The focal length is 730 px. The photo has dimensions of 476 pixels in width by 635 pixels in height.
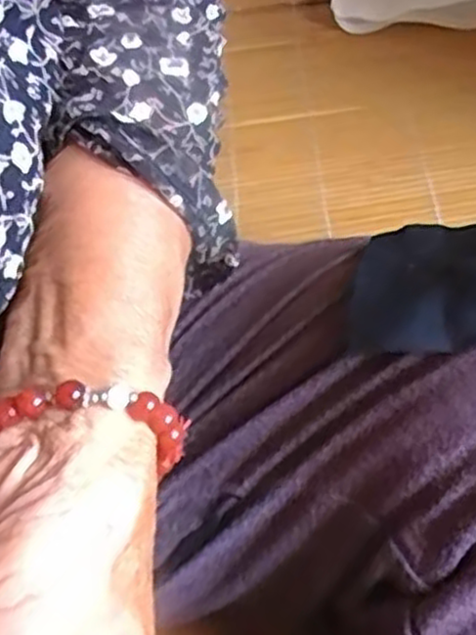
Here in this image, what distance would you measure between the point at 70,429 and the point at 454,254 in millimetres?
133

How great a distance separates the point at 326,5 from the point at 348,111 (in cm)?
11.3

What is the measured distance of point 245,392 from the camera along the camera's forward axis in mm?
274

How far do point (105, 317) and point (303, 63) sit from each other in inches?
16.00

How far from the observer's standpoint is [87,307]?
223mm

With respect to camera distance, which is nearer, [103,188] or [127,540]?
[127,540]

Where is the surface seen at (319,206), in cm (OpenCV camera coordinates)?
(5.5, -7.5, 48.6)

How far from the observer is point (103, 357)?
0.22 metres

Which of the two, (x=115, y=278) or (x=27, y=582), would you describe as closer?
(x=27, y=582)

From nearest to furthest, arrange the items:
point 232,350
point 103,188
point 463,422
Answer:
point 463,422, point 103,188, point 232,350

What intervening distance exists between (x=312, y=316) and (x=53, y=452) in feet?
0.34

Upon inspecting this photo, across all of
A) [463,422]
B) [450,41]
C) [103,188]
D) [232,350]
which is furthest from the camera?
[450,41]

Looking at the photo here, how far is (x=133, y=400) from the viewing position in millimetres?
209

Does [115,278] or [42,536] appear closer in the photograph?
[42,536]

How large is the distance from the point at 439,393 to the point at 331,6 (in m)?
0.44

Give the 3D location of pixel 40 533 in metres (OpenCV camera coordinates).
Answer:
(-0.045, 0.049, 0.186)

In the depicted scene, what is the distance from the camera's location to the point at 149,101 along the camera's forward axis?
244mm

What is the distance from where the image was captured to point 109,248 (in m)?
0.23

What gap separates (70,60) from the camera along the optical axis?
252 mm

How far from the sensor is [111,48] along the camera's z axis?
0.25 meters

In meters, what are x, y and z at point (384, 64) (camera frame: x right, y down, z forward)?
(0.115, -0.199, 0.544)

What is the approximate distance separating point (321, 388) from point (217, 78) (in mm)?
122

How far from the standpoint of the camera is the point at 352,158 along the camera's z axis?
0.51 m
